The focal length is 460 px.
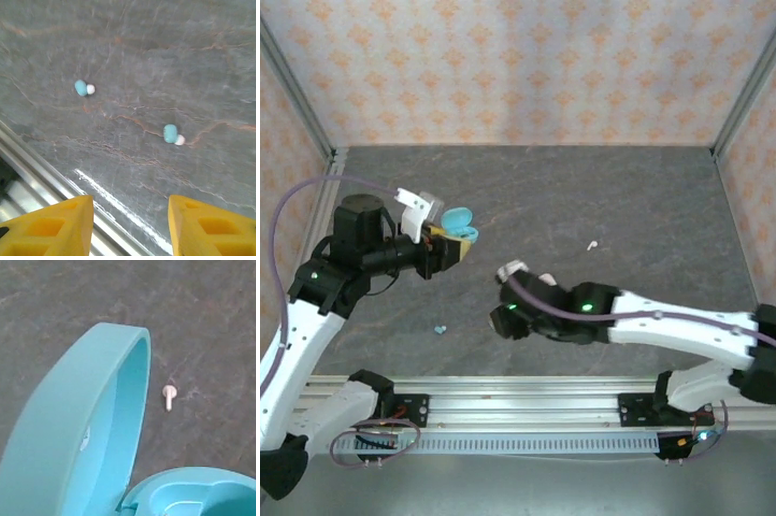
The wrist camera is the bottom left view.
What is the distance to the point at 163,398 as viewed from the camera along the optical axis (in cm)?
53.9

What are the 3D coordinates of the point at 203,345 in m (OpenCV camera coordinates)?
(0.102, -0.056, 0.617)

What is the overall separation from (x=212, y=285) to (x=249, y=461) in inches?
12.39

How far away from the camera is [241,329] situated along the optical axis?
2.170 ft

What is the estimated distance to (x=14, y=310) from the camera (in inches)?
22.40

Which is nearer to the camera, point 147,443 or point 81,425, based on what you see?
point 81,425

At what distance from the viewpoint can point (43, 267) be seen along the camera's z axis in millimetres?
633

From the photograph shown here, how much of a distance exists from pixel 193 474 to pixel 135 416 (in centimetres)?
1.8

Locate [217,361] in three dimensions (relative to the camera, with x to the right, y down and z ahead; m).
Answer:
(0.119, -0.035, 0.605)

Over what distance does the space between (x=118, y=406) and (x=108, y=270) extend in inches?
23.31

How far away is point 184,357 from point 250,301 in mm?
195

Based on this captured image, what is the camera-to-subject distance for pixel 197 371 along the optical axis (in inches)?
22.91

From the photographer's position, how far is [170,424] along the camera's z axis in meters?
0.517

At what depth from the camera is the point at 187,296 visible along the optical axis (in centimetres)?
67.6

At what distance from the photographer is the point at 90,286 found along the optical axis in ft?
2.079

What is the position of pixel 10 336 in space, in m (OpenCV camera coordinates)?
(-0.128, -0.055, 0.541)

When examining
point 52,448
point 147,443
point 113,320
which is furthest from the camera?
point 113,320

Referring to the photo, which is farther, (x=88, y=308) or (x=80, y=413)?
(x=88, y=308)

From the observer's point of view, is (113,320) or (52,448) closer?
(52,448)

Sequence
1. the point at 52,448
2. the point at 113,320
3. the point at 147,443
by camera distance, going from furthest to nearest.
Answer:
1. the point at 113,320
2. the point at 147,443
3. the point at 52,448

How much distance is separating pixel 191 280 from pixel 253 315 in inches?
4.20

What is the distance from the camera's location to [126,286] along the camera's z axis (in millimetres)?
654

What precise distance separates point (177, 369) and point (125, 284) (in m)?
0.157
